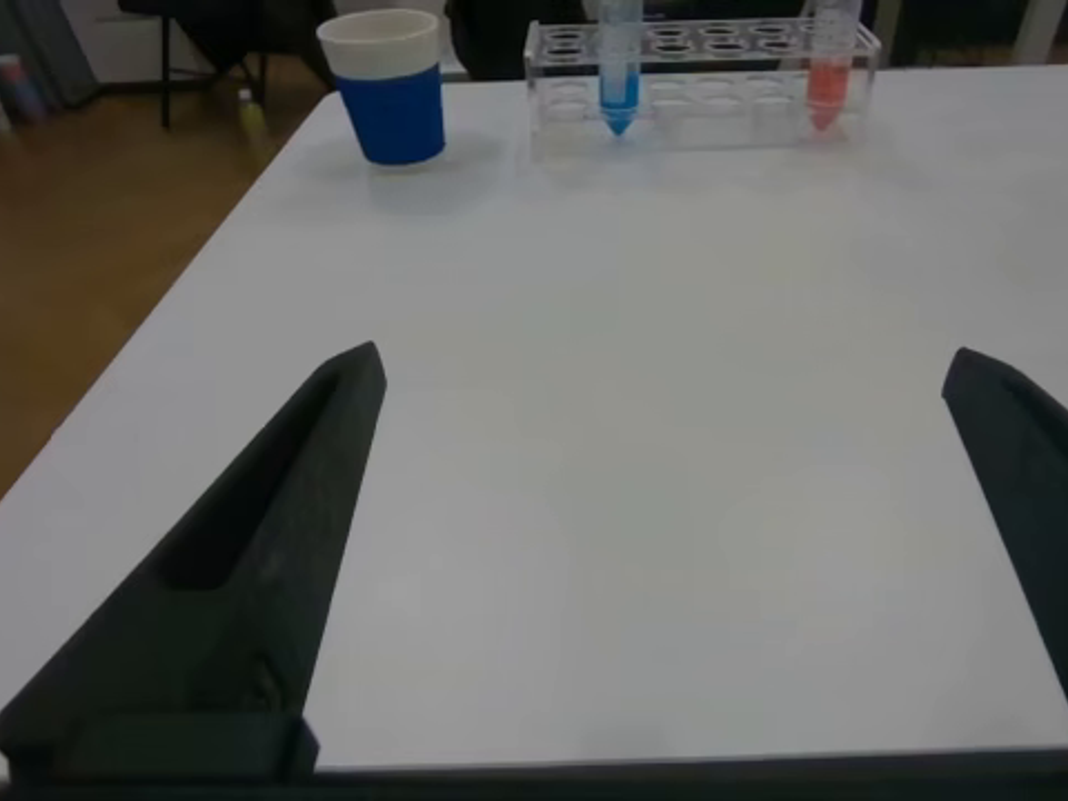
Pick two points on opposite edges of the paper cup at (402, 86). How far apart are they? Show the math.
Physical span: about 6.6 cm
Endpoints: (338, 90), (440, 84)
Span in pixels = sqrt((440 - 338)^2 + (90 - 84)^2) = 102 px
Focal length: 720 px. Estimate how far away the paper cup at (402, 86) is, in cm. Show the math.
Distance = focal length * physical span / span in pixels = 720 * 6.6 / 102 = 46.6 cm
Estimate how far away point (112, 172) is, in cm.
222.9
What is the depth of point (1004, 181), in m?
0.476
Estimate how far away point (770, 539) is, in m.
0.271
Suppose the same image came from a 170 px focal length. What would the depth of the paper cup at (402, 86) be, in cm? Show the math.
Distance = focal length * physical span / span in pixels = 170 * 6.6 / 102 = 11.0 cm
